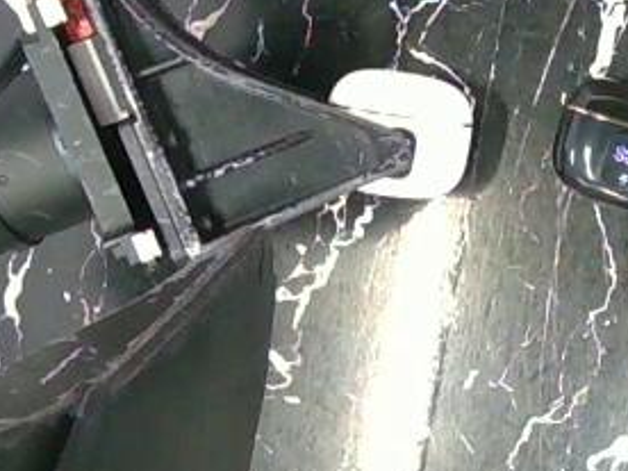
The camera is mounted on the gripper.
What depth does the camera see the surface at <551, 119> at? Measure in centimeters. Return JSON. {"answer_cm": 32.9}
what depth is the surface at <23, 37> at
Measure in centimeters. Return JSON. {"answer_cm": 28.5}
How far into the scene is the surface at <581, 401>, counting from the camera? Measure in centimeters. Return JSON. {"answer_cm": 32.9}
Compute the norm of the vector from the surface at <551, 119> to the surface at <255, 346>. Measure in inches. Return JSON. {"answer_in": 8.6}
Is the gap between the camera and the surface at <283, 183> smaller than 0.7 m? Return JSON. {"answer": true}
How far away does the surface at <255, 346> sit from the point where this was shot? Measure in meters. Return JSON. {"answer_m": 0.143}
